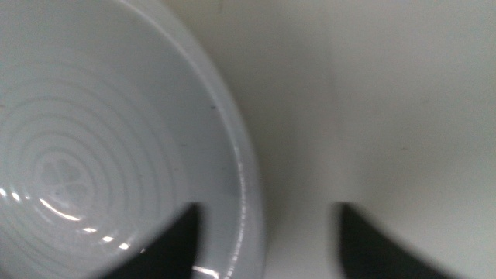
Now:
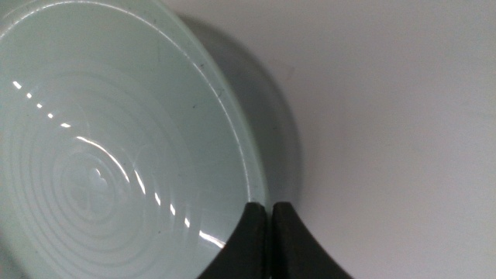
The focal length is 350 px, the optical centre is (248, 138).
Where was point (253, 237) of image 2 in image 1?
on the gripper
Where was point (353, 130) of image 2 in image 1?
[337, 89]
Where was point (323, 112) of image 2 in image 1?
[282, 69]
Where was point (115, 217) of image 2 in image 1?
out of view
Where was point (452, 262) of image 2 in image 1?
out of view
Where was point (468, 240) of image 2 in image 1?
out of view
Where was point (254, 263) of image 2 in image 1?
on the gripper
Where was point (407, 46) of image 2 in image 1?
out of view
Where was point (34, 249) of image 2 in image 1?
out of view
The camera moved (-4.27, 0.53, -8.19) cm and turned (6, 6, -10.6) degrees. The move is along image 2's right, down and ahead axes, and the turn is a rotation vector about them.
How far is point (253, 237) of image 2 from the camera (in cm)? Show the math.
Match in image 1: it moves with the camera, so can't triangulate
Estimated depth ~ 9.2 cm
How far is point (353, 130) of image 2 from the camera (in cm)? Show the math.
Match in image 1: (337, 89)
Lens distortion: small
With the camera's turn undone = (337, 89) rotated by (-6, -6, 10.6) degrees = (302, 140)
Parallax in x = 302 - 353 = -51 px
Pixels from centre = 302 - 248 = 54 px
Depth = (focal length * move right - pixels from centre * move ahead) / parallax = (350 * (-4.27) - 54 * (-8.19)) / (-51) = (-1494.5 - (-442.26)) / (-51) = -1052.24 / (-51) = 20.6 cm
